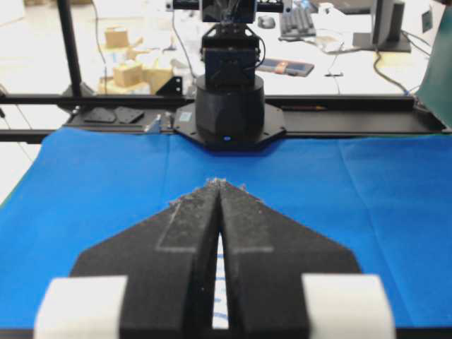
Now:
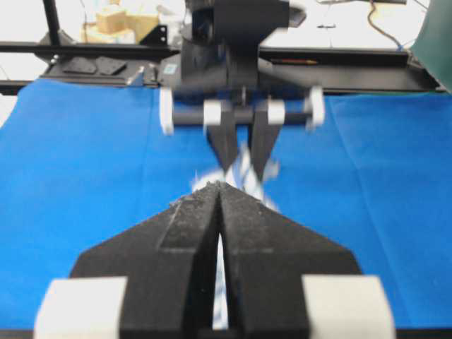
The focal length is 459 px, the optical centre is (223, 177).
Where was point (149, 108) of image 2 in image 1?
[165, 153]
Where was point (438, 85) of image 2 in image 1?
[444, 127]
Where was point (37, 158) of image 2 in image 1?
[60, 202]
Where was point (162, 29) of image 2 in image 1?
[177, 80]
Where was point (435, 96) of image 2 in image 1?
[441, 137]
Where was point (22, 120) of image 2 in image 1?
[46, 166]
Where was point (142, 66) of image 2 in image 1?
[158, 115]
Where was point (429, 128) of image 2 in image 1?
[438, 169]
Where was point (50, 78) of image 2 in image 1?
[72, 127]
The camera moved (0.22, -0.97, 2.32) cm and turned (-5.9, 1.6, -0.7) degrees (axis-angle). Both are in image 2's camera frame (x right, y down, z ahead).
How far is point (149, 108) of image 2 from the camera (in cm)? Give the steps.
In image 1: (165, 153)
Lens distortion: small
Without the rotation = (165, 153) rotated by (5.9, -1.6, 0.7) degrees = (152, 104)
Shift in y = 104 - 108 = -4 px, too small to triangulate
Depth by eye ≈ 74.3 cm
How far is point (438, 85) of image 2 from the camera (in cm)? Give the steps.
In image 1: (444, 127)
Lens distortion: small
Without the rotation = (444, 127) rotated by (5.9, -1.6, 0.7) degrees = (433, 82)
Shift in x = 433 - 438 = -5 px, too small to triangulate
Depth by eye ≈ 87.9 cm
